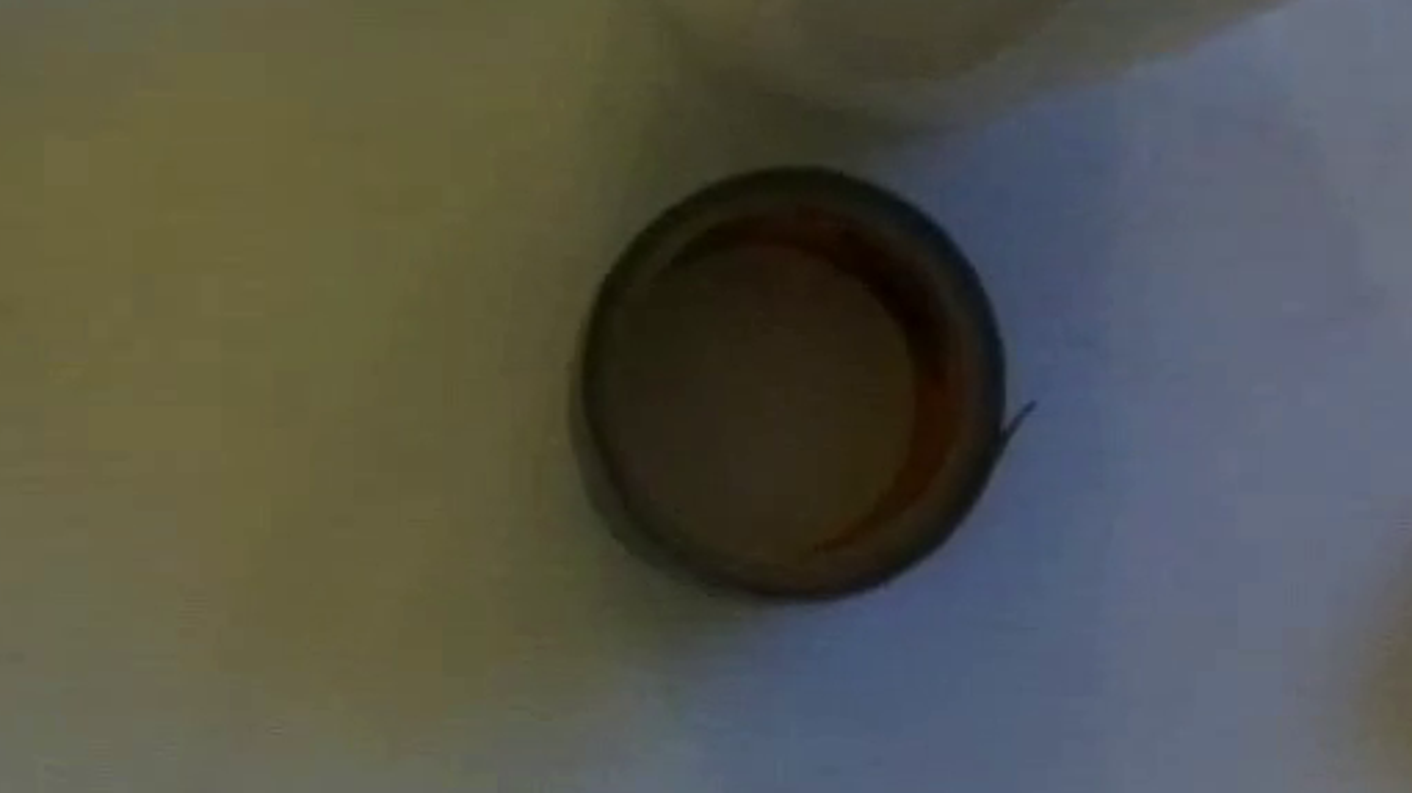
To reach the black tape from the image centre, should the gripper move towards or away from the image's right edge?
A: towards B: away from

A

Is the black tape closer to the right or left edge of the photo?
A: right B: left

A

